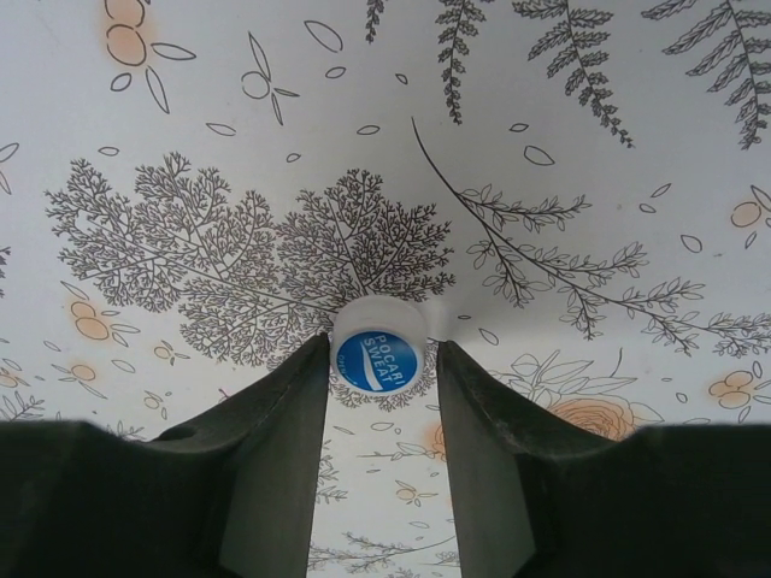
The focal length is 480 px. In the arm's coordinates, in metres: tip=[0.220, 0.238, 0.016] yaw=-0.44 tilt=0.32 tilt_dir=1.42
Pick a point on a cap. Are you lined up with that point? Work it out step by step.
Cap: at (376, 359)
Going straight down, the gripper lands at: (382, 347)
Offset right in the picture ≈ 0.000 m
Offset up in the picture ≈ 0.007 m, ignoring height (the point only appears below the landing spot because of the viewpoint)
Picture right, in the arm's axes = (cos(yaw), sin(yaw)) = (cos(-0.44), sin(-0.44)) = (0.905, -0.426)
Picture up, in the arm's axes = (-sin(yaw), cos(yaw)) = (0.426, 0.905)
Move = offset right * picture right + offset up * picture up = 0.000 * (0.905, -0.426) + 0.007 * (0.426, 0.905) = (0.003, 0.006) m
Target = tip + move = (0.220, 0.238) + (0.003, 0.006) = (0.223, 0.244) m
Distance to move = sqrt(0.003^2 + 0.006^2) = 0.007 m
Lined up (within 0.02 m)? 0.007 < 0.02, so yes
